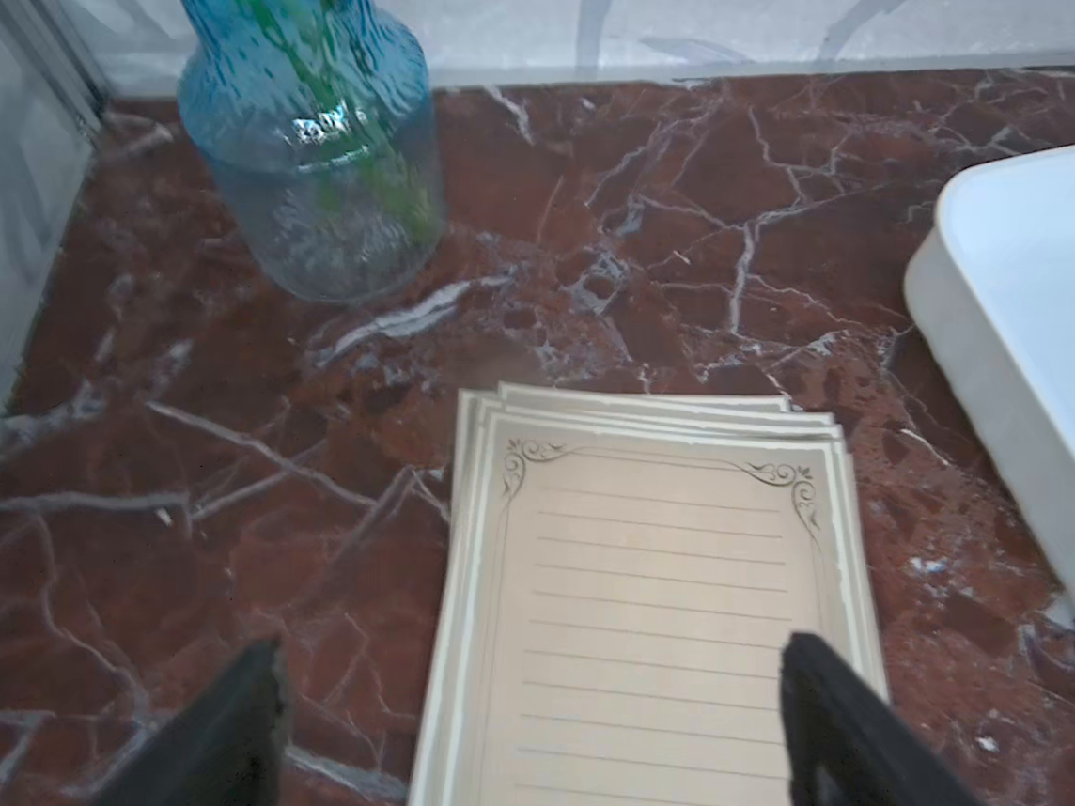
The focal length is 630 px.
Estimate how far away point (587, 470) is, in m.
0.335
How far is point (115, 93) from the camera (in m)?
0.463
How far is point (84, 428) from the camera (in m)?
0.338
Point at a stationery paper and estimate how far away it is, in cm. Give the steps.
Location: (652, 524)
Endpoints: (439, 631), (878, 652)
Size in the image = sqrt((878 - 439)**2 + (652 - 631)**2) = 440 px
Actual size ~ 20.4 cm
Distance = focal length * actual size / size in the image = 630 * 20.4 / 440 = 29.2 cm
